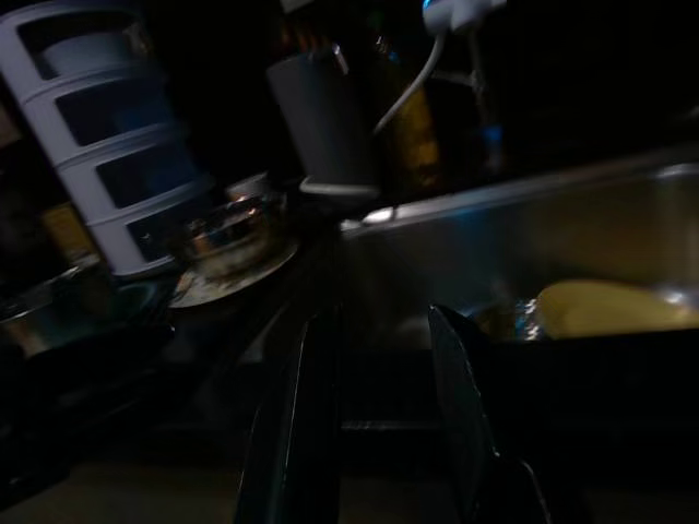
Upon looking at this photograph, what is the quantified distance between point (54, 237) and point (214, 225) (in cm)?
59.7

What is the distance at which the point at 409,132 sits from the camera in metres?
0.679

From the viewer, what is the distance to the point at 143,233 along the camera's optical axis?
0.713 meters

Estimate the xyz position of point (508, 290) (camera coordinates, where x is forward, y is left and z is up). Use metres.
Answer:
(0.649, -0.236, -0.055)

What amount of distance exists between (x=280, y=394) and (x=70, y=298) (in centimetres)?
52.3

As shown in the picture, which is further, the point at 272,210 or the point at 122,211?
the point at 122,211

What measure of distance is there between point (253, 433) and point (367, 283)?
1.947 feet

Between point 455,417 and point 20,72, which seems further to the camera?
point 20,72

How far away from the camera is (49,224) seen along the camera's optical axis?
936 millimetres

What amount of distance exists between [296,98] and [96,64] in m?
0.306

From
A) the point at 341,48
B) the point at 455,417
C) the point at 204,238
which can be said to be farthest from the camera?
the point at 341,48

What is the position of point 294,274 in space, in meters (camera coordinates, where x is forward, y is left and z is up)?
(0.562, 0.069, -0.026)

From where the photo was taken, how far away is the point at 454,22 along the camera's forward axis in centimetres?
44.0

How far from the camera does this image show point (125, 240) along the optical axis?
71.2cm

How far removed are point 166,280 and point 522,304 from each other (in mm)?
532

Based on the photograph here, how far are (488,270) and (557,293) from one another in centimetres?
10.7

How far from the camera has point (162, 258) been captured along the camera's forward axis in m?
0.735

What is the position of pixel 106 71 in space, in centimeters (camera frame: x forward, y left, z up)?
(65.9, 36.2, 27.3)

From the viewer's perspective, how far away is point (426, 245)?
0.657m

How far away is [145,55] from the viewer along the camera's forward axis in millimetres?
708

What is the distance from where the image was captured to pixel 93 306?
1.719 ft

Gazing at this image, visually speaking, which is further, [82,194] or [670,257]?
[82,194]

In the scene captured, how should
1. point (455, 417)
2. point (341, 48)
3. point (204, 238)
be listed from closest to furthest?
point (455, 417) < point (204, 238) < point (341, 48)
